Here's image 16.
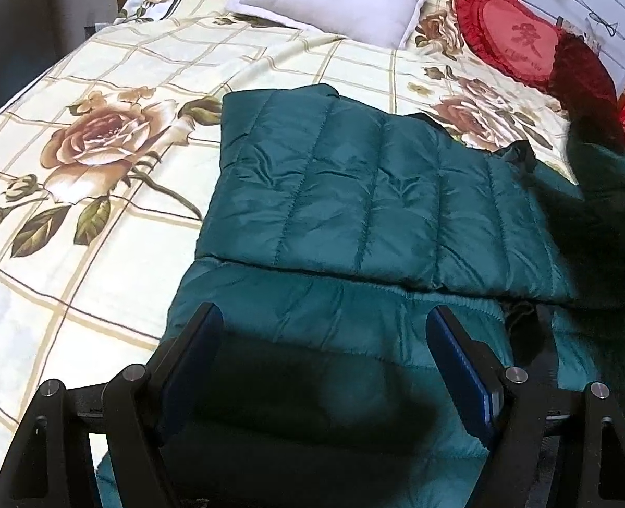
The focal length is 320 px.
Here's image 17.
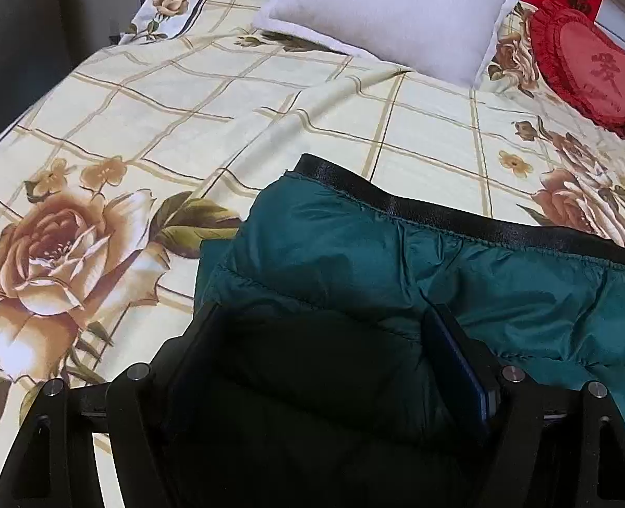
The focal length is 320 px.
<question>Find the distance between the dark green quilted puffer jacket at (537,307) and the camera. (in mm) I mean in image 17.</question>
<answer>Estimated at 121 mm.</answer>
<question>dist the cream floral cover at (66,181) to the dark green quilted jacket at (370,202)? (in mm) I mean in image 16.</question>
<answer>It comes to 279 mm.</answer>
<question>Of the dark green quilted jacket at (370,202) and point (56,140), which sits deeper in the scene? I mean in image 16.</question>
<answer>Point (56,140), I'd say.</answer>
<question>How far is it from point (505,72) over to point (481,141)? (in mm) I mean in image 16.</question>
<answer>664 mm</answer>
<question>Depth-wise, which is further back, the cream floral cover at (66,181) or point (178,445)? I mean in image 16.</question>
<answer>The cream floral cover at (66,181), I'd say.</answer>
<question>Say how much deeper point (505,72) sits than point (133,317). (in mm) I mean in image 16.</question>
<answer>Just about 561 mm.</answer>
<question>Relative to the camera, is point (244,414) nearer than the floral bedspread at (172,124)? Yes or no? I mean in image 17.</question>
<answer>Yes.</answer>
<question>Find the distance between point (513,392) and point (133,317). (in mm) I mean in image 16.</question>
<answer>Best guess: 206 mm.</answer>
